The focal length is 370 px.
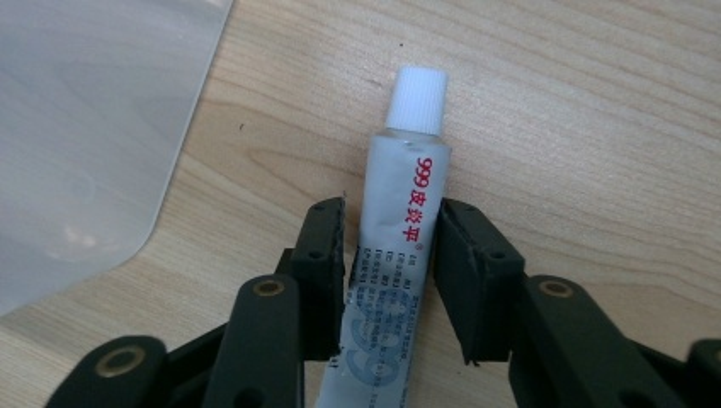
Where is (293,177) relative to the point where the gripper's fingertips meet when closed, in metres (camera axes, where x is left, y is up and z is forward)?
(0.030, 0.015, 0.004)

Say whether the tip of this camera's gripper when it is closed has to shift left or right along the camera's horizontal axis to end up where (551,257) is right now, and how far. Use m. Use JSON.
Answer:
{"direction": "right", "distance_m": 0.050}

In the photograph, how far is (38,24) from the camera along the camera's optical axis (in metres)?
0.115

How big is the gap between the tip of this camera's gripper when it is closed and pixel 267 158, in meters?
0.043

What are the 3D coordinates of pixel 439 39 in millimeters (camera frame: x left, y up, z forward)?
(-23, 48, 108)

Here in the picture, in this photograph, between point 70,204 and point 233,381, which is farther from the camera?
point 70,204

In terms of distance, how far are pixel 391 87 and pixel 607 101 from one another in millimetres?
62

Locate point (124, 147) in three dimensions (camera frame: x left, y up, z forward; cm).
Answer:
(7.6, 1.8, 11.9)

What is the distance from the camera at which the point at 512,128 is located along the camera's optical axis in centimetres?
10.9

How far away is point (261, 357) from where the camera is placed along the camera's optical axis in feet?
0.174

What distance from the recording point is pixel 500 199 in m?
0.112

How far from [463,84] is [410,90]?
0.031 meters

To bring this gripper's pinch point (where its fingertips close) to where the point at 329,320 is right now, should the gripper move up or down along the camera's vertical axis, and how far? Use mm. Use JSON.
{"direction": "down", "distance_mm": 17}

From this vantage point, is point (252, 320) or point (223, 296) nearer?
point (252, 320)

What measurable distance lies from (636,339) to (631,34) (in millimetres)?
90

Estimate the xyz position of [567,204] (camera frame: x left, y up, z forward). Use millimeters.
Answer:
(-62, 0, 110)

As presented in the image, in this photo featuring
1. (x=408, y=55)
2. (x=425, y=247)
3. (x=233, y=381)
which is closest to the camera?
(x=233, y=381)

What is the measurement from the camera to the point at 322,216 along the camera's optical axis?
84 millimetres

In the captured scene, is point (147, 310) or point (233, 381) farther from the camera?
point (147, 310)

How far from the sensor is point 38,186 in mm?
122

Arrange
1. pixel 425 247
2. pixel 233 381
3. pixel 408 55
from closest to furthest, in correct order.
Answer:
pixel 233 381, pixel 425 247, pixel 408 55

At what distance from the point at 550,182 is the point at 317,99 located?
0.074 meters

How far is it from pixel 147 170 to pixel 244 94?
0.041 meters

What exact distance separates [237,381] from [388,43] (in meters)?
0.096

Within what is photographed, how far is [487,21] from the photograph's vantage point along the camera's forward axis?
0.106 meters

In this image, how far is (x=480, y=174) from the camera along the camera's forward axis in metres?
0.111

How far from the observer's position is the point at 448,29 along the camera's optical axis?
0.352 feet
